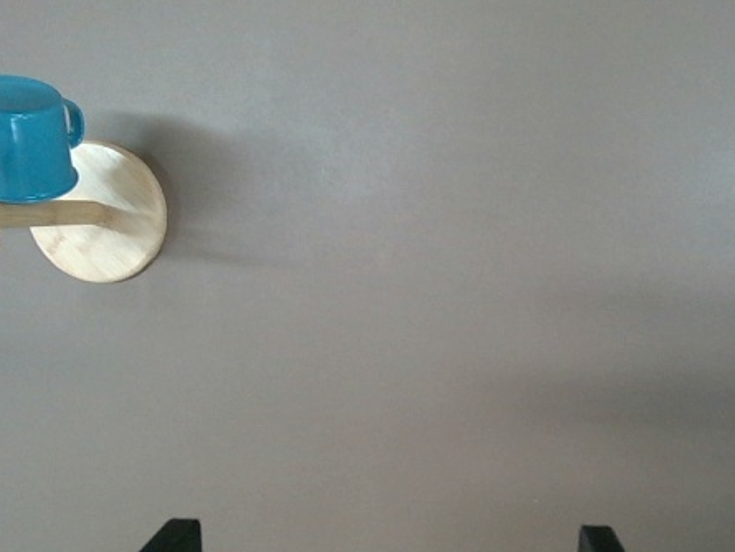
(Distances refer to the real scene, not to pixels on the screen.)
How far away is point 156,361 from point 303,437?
162mm

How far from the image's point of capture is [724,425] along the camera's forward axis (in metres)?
0.574

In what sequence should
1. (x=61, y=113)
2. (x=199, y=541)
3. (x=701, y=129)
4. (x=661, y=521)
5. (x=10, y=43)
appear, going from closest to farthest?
(x=199, y=541) → (x=61, y=113) → (x=701, y=129) → (x=661, y=521) → (x=10, y=43)

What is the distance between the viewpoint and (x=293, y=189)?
61.0 centimetres

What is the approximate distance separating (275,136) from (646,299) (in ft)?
1.233

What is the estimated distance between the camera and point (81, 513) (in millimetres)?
675

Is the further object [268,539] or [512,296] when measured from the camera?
[268,539]

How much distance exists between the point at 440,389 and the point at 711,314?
264 mm

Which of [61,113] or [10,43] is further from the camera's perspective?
[10,43]

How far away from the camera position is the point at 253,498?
0.647 m

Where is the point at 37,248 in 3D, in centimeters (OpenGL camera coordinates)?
(-31.7, 2.5, -65.1)

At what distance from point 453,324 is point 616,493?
0.233 metres

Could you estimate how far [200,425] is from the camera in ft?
2.123

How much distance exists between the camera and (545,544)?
61.0cm

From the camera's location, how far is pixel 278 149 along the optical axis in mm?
609

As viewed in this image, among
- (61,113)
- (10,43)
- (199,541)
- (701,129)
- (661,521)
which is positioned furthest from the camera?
(10,43)

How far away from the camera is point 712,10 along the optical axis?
1.781 feet

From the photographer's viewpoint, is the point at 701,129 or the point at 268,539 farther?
the point at 268,539

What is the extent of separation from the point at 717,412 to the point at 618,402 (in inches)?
3.76

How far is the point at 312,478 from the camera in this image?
25.06 inches

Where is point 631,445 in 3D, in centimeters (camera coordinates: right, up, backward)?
(25.6, -16.4, -58.9)

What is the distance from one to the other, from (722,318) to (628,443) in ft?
0.487

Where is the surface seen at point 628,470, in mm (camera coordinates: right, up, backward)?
(254, -189, -592)
